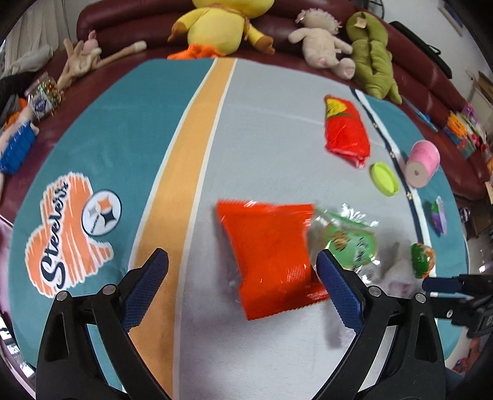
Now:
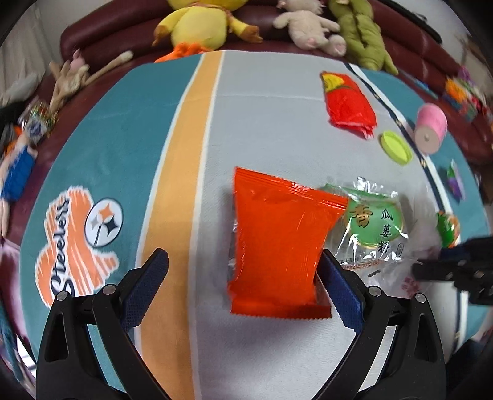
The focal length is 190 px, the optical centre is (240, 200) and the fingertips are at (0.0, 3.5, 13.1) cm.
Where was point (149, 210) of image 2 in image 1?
[148, 208]
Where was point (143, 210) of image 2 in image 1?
[142, 206]
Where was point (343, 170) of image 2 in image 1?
[330, 195]
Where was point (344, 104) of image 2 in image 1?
[342, 131]
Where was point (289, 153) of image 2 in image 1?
[283, 173]
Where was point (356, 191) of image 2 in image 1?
[339, 217]
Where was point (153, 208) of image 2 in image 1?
[152, 207]
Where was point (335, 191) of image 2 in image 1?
[320, 214]
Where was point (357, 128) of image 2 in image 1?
[351, 157]
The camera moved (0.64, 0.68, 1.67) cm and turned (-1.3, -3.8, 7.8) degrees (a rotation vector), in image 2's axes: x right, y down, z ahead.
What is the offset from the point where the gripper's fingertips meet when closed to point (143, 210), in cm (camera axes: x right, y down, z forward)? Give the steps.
In image 1: (142, 206)
Lens distortion: small
Corrected for the turn = (142, 206) rotated by (1.3, 3.8, -7.8) degrees = (159, 214)
Shift in x = 159 - 143 = 16 px
Pixels from centre = 159 - 240 = -81 px
Depth = (focal length * move right - pixels from centre * move ahead) / shift = (190 * 0.64 - (-81) * 1.67) / 16 = (121.6 - (-135.27)) / 16 = 256.87 / 16 = 16.1 cm
Right of the camera ~ -9.2 cm
Down from the camera ~ 0.9 cm
Offset = (right, down, depth) - fingertips = (-9.2, 0.9, 16.1) - (0.0, 3.5, 13.1) = (-9.2, -2.6, 3.0) cm
Between the fingers? no
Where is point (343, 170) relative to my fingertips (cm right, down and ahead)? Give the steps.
In image 1: (330, 195)
Lens distortion: too large to triangulate
Depth by eye ~ 17.8 cm
Right of the camera ~ 10.8 cm
Down from the camera ~ -3.2 cm
Offset = (right, down, depth) - fingertips = (10.8, -3.2, 17.8) - (0.0, 3.5, 13.1) = (10.8, -6.7, 4.7) cm
Between the fingers? no
